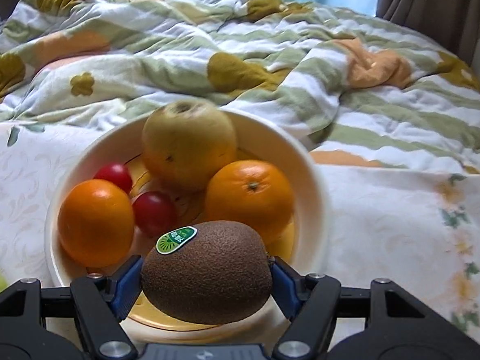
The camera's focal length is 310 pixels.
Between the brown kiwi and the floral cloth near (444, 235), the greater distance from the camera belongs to the floral cloth.
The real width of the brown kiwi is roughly 50 millimetres.
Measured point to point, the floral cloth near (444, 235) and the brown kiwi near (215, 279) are 215 millimetres apart.
